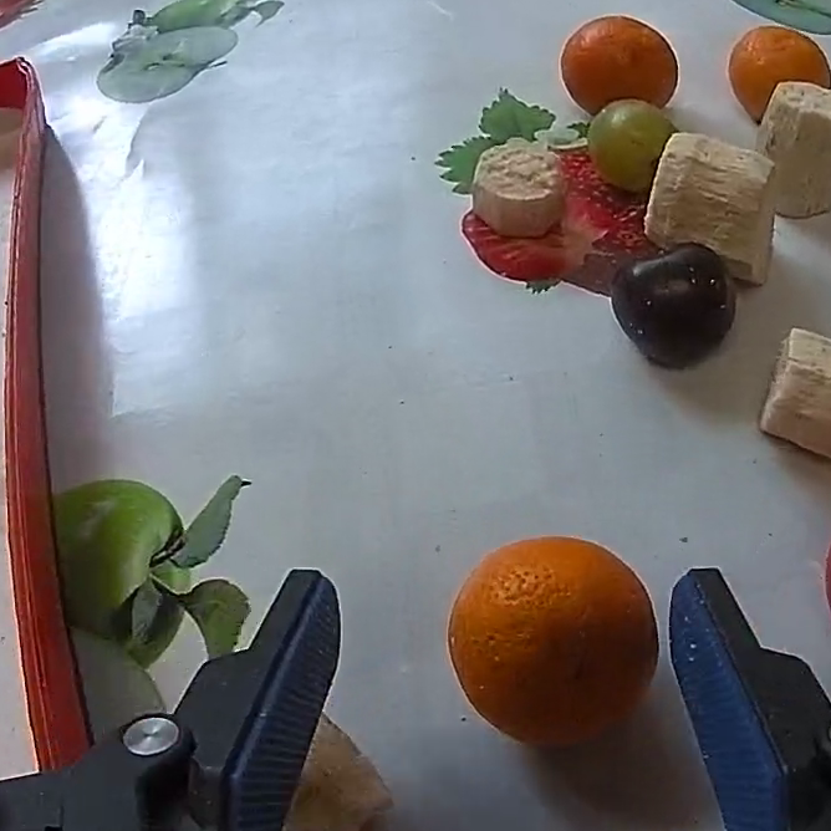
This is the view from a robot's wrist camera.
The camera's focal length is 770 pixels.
Which way should the camera pan to bring the orange at 554,658 to the centre of the view, right or left?

right

A laser rangefinder at the camera fires one pulse that strikes both the orange at 554,658 and the green fruit at 631,142. Does the reflection off the orange at 554,658 come back earlier?

yes

The dark plum would fall on which page of a book spread, left or right, if the image is printed mirrored?

left

If this photo were flipped upside down, would the orange at 554,658 appear above the green fruit at 631,142?

yes

